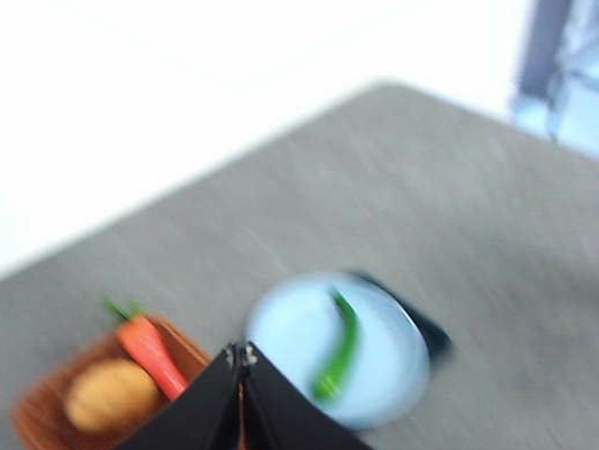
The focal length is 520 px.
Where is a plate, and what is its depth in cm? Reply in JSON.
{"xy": [294, 325], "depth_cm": 66.2}
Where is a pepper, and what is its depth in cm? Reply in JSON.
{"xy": [327, 382], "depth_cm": 58.3}
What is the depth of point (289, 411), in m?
0.093
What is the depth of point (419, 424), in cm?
55.6
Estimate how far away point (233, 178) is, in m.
0.910
